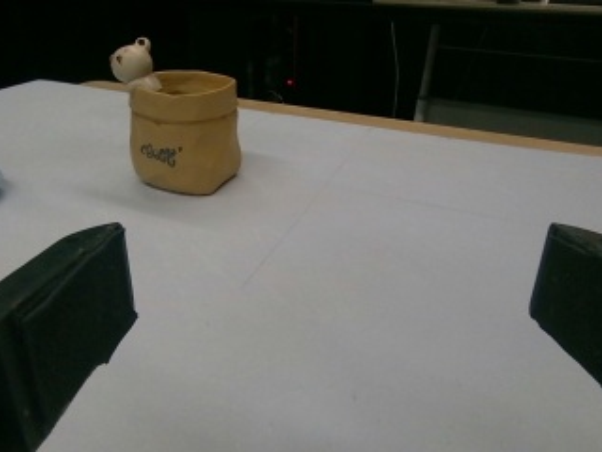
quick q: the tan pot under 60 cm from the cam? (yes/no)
yes
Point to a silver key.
silver key not found
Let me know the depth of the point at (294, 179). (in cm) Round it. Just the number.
34
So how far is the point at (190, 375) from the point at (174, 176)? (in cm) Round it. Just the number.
17
